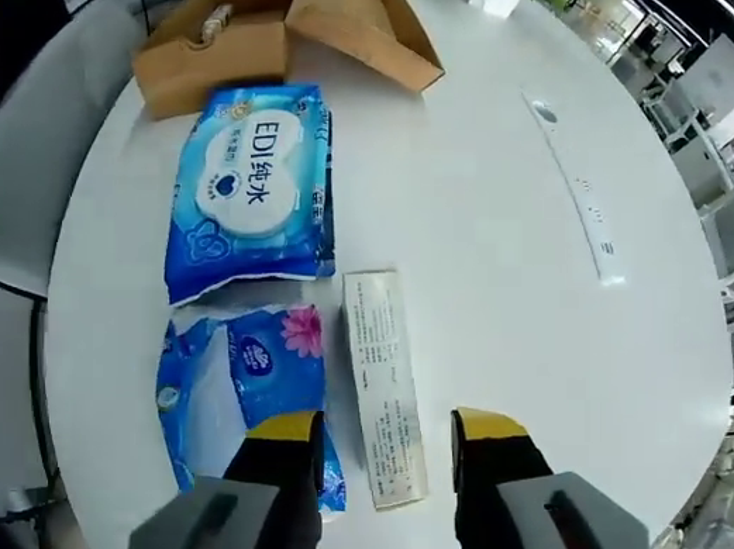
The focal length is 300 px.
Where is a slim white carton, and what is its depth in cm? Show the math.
Position in the image: (383, 377)
Endpoints: (356, 392), (414, 384)
Apparent size = sqrt((414 - 356)^2 + (392 - 384)^2) = 59 px
Physical size: about 2.7 cm
Depth = focal length * physical size / apparent size = 300 * 2.7 / 59 = 13.7 cm
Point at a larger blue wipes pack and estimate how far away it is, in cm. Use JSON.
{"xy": [252, 189], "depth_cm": 17.3}
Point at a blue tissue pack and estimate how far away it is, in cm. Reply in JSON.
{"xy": [252, 386], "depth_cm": 12.3}
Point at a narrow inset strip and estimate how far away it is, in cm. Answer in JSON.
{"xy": [576, 182], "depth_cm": 29.6}
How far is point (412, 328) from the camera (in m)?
0.205
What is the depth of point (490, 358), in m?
0.209
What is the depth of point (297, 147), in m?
0.189
